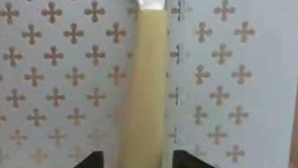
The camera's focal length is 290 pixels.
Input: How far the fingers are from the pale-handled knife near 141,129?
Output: 0.6 inches
